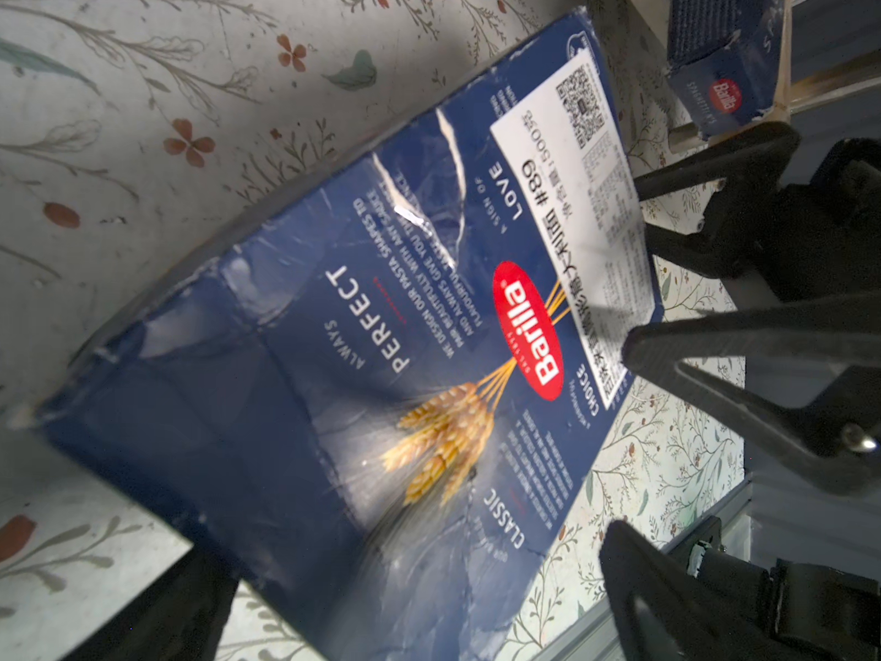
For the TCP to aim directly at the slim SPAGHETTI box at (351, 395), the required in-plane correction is 0.02 m left and 0.04 m up.
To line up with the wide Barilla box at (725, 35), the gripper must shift right.
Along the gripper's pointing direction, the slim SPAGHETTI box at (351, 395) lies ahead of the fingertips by 0.01 m.
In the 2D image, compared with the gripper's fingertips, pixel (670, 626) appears lower.
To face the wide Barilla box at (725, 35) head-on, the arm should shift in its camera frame up.
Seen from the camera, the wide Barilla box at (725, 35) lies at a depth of 0.18 m.
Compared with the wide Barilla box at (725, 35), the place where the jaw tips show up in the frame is lower.
